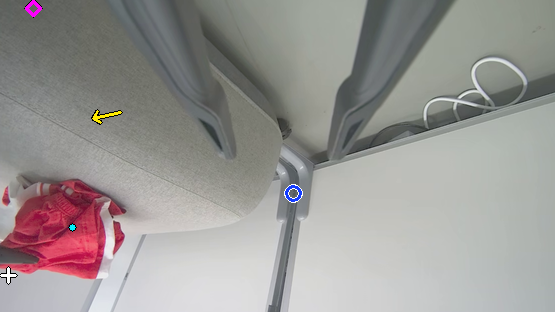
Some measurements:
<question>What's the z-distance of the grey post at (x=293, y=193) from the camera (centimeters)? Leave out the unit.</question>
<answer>76.8</answer>
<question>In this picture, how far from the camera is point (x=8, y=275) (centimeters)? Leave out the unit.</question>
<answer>88.1</answer>
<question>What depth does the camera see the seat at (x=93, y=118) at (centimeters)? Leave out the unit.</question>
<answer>28.9</answer>
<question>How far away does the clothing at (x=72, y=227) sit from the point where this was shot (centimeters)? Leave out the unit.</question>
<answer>32.6</answer>
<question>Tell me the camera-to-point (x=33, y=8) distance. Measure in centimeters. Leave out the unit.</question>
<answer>25.1</answer>
